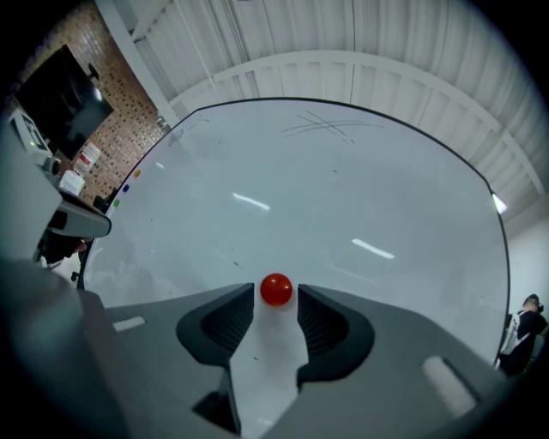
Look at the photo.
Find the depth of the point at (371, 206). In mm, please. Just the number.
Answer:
132
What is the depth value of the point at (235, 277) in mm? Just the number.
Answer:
123
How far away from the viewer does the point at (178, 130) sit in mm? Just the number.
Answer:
360
